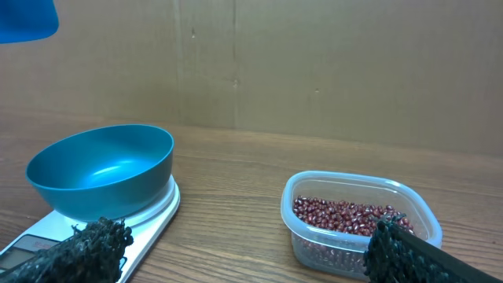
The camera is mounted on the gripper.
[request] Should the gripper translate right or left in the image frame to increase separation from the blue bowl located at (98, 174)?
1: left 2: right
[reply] 2
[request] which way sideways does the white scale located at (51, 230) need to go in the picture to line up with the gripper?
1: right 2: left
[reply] 1
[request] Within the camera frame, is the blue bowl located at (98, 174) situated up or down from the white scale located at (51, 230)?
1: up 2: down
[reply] 1
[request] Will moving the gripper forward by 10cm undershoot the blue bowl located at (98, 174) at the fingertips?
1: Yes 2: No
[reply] 1
